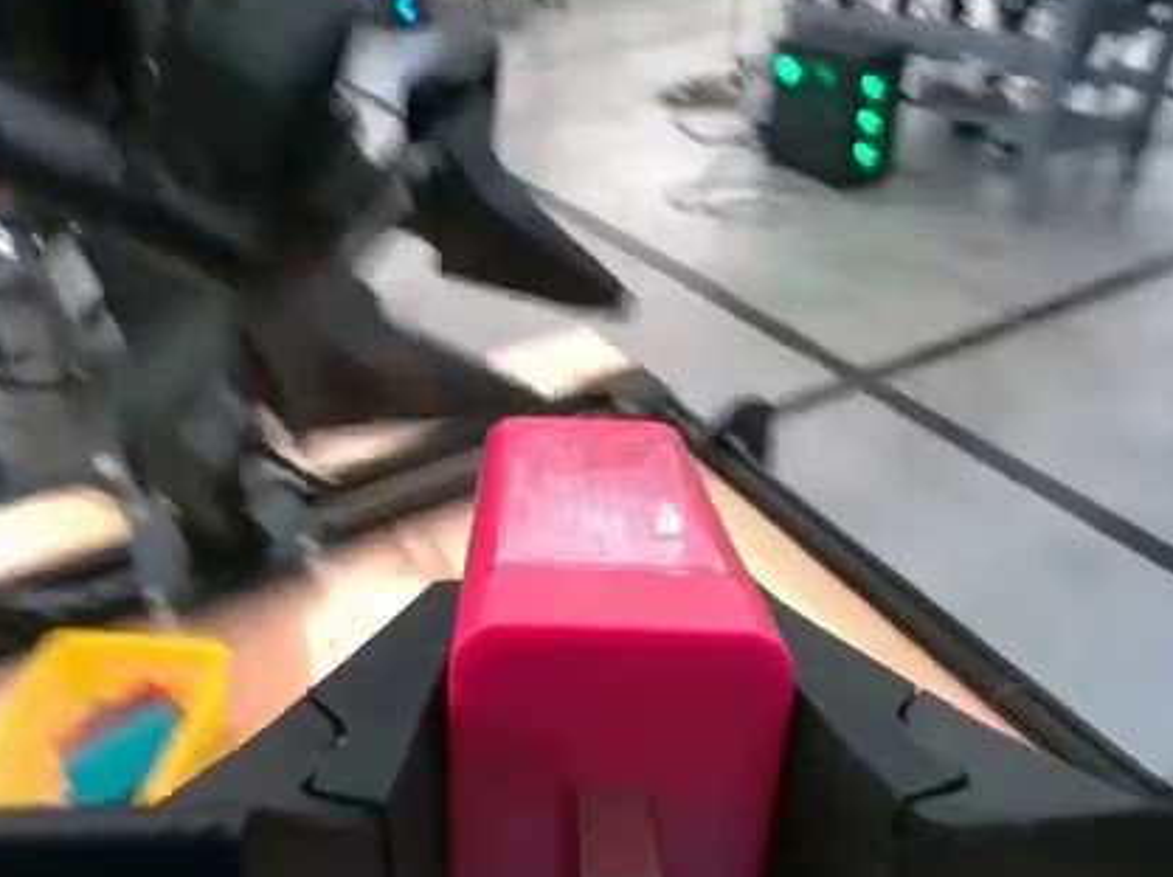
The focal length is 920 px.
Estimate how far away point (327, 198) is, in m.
0.27
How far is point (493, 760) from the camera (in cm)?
7.5
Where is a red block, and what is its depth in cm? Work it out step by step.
Pixel: (617, 670)
Edge pixels: (451, 697), (791, 697)
Size in the image = 791 - 451 = 340 px
Real size ~ 2.8 cm
Depth = focal length * real size / size in the image = 920 * 2.8 / 340 = 7.6 cm
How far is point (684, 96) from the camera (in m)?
4.42
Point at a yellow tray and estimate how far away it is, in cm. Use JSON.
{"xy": [88, 667], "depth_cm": 54.6}
